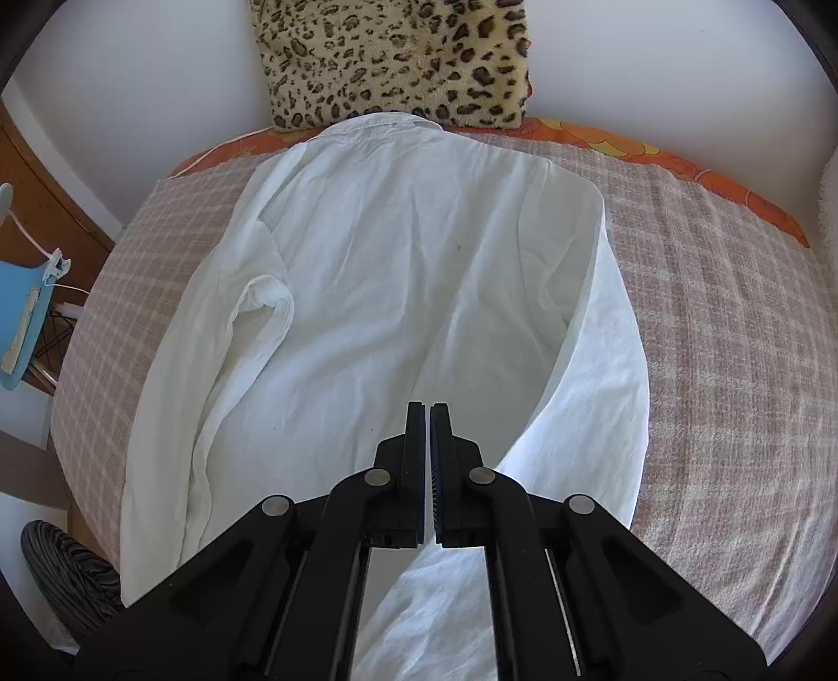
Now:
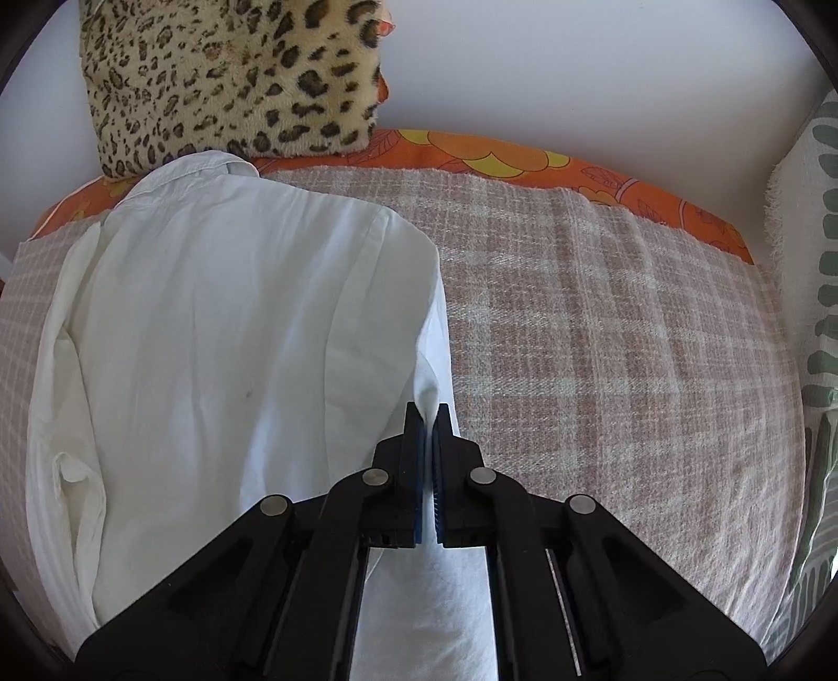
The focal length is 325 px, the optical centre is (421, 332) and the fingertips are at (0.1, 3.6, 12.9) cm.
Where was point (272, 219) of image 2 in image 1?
[465, 157]
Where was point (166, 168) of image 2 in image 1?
[358, 119]
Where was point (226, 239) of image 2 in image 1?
[435, 163]
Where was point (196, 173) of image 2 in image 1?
[390, 125]
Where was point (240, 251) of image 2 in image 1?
[447, 171]
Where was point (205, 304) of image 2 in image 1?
[422, 198]
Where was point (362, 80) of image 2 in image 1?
[518, 79]
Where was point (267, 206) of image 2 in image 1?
[460, 149]
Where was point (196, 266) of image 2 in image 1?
[411, 175]
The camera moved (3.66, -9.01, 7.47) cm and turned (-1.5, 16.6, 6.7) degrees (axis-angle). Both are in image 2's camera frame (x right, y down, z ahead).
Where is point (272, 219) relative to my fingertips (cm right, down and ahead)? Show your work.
Same point in image 1: (465, 157)
Lens distortion: too large to triangulate
Depth ~ 15.7 cm
Right of the camera ~ -8.2 cm
Down from the camera ~ -6.2 cm
From the fingertips = (right, down, depth) - fingertips = (-8.2, -6.2, 15.7) - (0.1, 3.6, 12.9) = (-8.3, -9.8, 2.8) cm
Would the fingertips close on that exact spot? no
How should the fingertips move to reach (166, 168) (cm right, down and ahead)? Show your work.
Same point in image 1: (358, 119)
Lens distortion: noticeable, but triangulation still works here
With the camera's turn undone = (358, 119) rotated by (1.5, -16.6, -6.7) degrees = (219, 96)
Parallax in y = 96 - 168 = -72 px
Pixels from centre = 96 - 332 = -236 px
Depth = (focal length * move down - pixels from centre * move ahead) / parallax = (325 * (-9.01) - (-236) * 7.47) / (-72) = (-2928.25 - (-1762.92)) / (-72) = -1165.33 / (-72) = 16.2 cm
Right of the camera ~ -19.1 cm
Down from the camera ~ -12.3 cm
From the fingertips = (right, down, depth) - fingertips = (-19.1, -12.3, 16.2) - (0.1, 3.6, 12.9) = (-19.2, -15.9, 3.3) cm
Would the fingertips close on that exact spot? no
